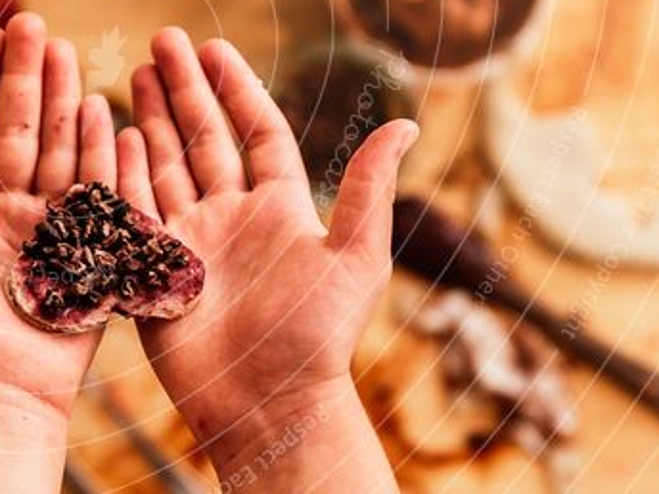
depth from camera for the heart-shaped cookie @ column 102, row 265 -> The heart-shaped cookie @ column 102, row 265 sits about 73.9 cm away.
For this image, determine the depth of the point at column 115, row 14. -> Depth: 84.6 cm.
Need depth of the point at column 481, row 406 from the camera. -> The camera is 84.2 cm from the point at column 481, row 406.
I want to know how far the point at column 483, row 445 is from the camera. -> I'd say 84.1 cm.
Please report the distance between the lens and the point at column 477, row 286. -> That's 84.0 cm.
